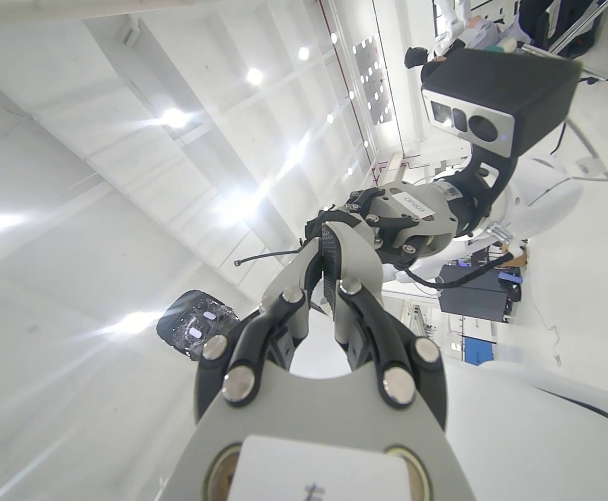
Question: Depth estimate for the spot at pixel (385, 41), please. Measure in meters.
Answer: 5.85 meters.

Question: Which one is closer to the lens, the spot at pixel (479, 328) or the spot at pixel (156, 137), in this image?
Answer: The spot at pixel (156, 137).

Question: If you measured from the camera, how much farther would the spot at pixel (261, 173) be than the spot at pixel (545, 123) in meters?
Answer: 5.32 meters.

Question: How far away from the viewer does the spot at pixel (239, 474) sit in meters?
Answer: 0.05 meters.

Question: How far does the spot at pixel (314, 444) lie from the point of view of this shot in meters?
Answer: 0.05 meters.

